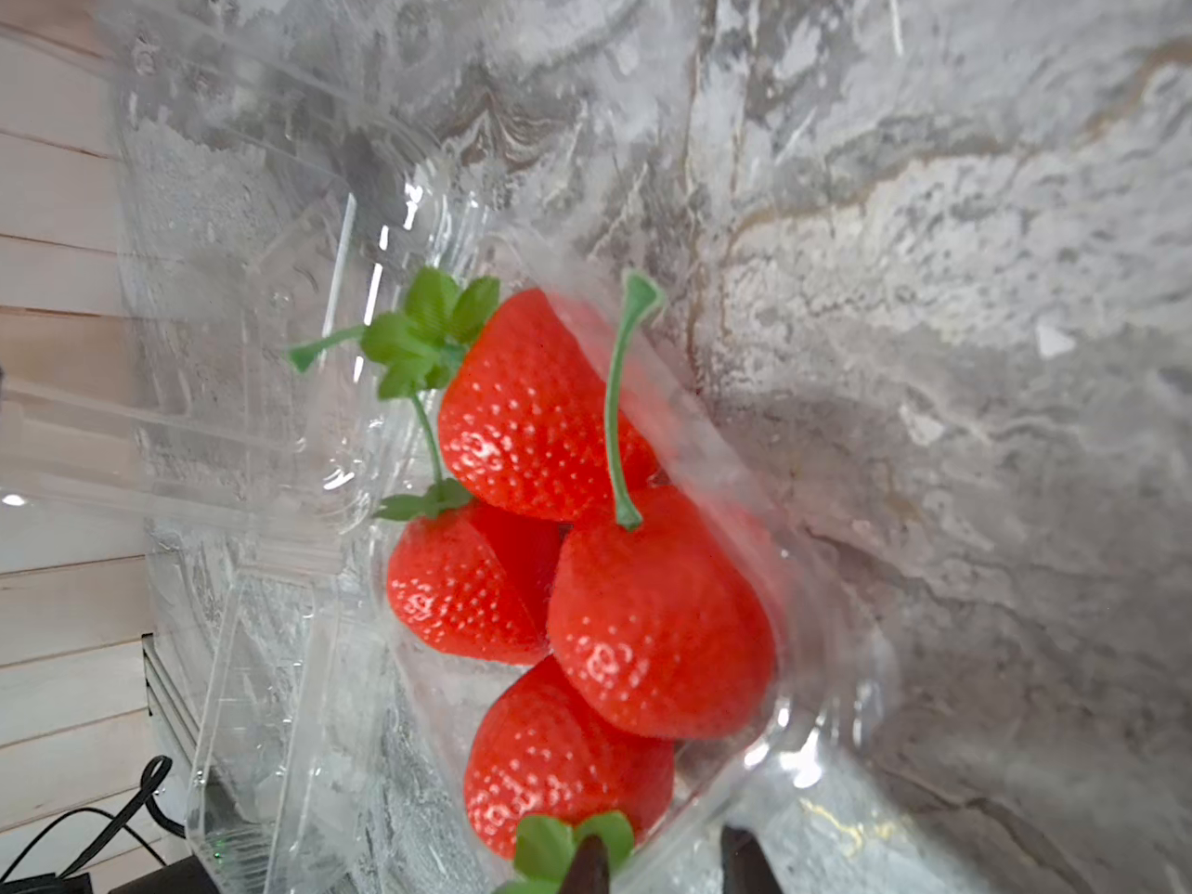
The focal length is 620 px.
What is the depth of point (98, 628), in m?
0.565
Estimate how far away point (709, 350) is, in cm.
12.0
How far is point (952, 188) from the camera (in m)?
0.089
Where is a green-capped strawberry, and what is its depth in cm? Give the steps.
Location: (524, 447)
Edge pixels: (440, 412), (603, 402)
Size in pixels = √((603 - 440)² + (412 - 402)²) = 163 px
True size ≈ 3.1 cm
Distance = focal length · true size / size in pixels = 620 · 3.1 / 163 = 11.8 cm
